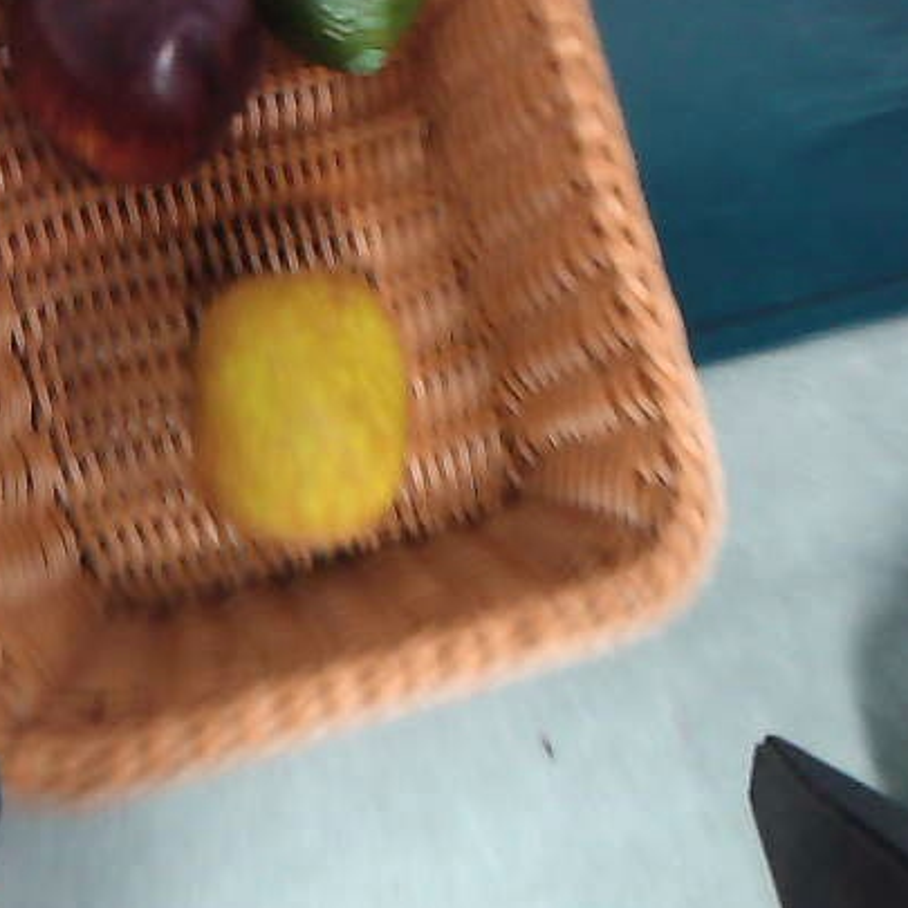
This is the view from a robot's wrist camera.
(1) Measuring x from the photo's centre, increasing to the right, is the golden fruit's horizontal error positive or negative?
Solution: negative
(2) Would someone who claims the golden fruit lies right of the image centre be mistaken?
Solution: yes
